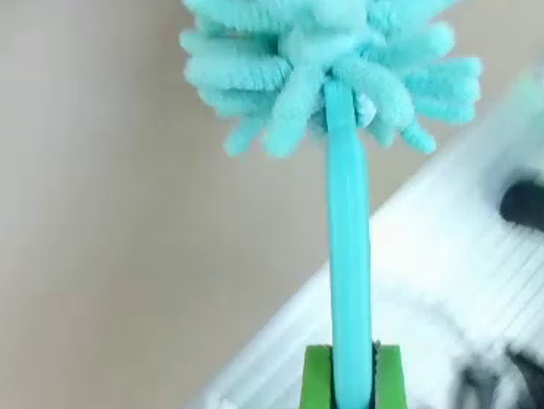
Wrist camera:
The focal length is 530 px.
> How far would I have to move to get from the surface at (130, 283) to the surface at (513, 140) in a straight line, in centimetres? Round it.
51
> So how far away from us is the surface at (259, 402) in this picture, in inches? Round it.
24
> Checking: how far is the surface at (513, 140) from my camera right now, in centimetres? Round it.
64
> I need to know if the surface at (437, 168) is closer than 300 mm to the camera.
no
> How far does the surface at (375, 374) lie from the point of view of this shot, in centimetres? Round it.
13
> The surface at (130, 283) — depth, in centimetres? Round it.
39
